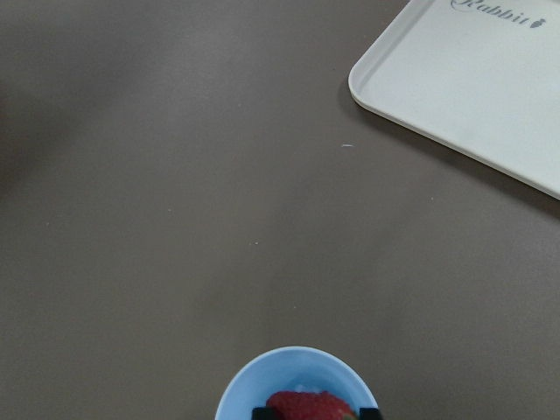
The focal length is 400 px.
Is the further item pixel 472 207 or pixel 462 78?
pixel 462 78

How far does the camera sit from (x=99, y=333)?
0.299 m

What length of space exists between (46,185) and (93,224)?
70 mm

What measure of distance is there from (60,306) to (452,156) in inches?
13.06

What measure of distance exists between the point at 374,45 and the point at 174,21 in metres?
0.225

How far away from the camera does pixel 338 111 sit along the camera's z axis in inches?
14.30

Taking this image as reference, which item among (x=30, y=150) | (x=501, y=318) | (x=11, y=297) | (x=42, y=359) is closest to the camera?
(x=501, y=318)

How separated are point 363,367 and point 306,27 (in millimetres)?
330

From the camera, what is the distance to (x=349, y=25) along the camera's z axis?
412 mm

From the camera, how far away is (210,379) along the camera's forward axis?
10.78 inches

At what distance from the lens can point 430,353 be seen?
0.864 ft

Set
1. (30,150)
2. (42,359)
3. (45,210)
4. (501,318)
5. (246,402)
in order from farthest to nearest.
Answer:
1. (30,150)
2. (45,210)
3. (42,359)
4. (501,318)
5. (246,402)

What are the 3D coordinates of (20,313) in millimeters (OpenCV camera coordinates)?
(-203, 82, 314)

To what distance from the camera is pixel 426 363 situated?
0.855 ft

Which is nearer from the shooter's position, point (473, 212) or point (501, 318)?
point (501, 318)

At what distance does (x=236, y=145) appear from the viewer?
36.1 cm

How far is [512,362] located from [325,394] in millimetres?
165

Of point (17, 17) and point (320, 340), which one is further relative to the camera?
point (17, 17)

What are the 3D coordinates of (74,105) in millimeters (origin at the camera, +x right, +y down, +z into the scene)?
(-210, -105, 411)

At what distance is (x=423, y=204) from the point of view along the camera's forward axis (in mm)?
312

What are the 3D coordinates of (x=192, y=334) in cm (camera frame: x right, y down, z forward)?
(-6.4, 9.0, 28.9)

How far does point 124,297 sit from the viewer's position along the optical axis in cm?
30.9

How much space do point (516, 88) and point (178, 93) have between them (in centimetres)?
30.9
